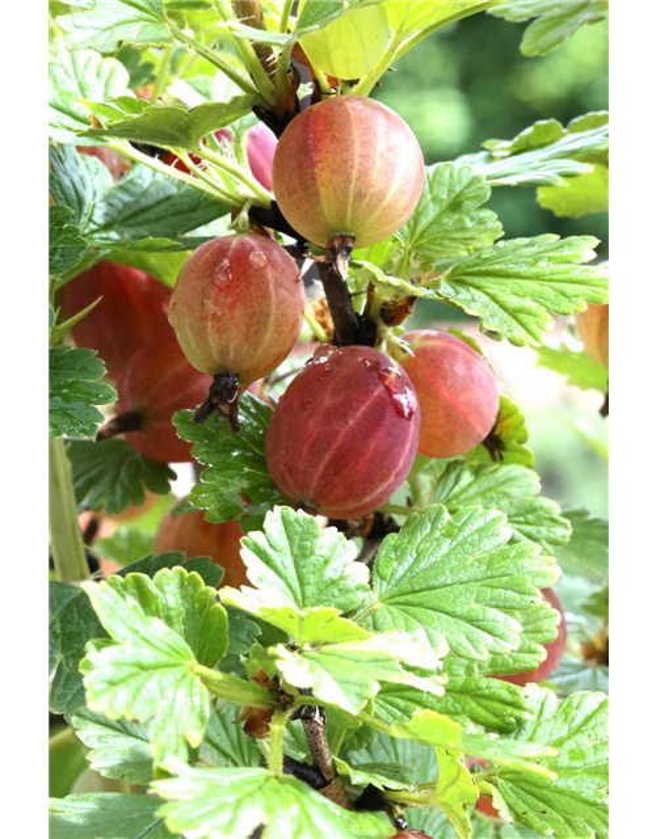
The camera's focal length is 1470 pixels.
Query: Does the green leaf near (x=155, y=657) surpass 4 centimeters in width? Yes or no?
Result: No
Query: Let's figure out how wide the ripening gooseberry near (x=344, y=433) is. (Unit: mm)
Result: Just about 21 millimeters.
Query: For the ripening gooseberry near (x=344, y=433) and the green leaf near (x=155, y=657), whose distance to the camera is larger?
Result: The ripening gooseberry is the more distant one.
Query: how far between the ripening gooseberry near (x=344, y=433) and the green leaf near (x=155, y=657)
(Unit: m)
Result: Estimated: 0.05 meters.
